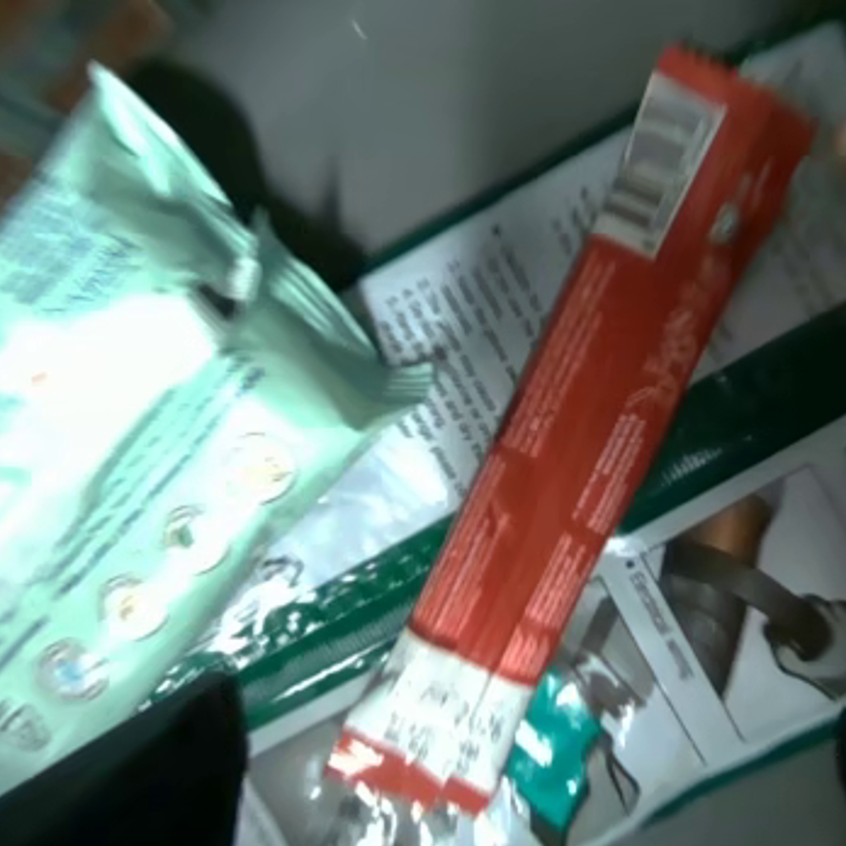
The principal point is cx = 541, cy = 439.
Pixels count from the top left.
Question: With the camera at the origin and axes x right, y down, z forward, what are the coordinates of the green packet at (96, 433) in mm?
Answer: (-80, -1, 140)

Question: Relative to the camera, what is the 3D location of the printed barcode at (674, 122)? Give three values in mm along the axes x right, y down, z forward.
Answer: (25, -59, 147)

